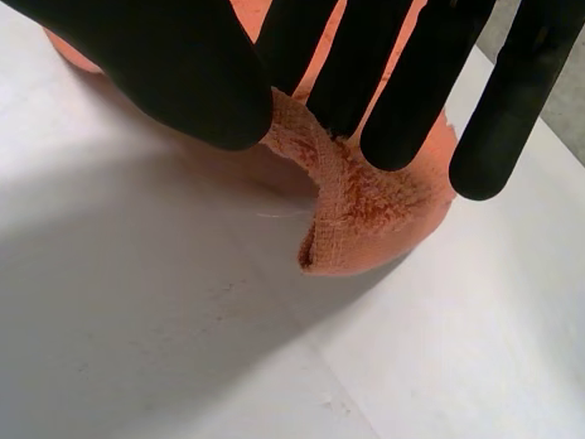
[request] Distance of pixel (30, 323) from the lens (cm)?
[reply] 12.5 centimetres
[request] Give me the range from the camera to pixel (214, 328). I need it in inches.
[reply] 6.0 inches
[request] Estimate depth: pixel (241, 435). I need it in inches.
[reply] 5.5 inches
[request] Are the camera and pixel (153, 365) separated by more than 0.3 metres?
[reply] nope
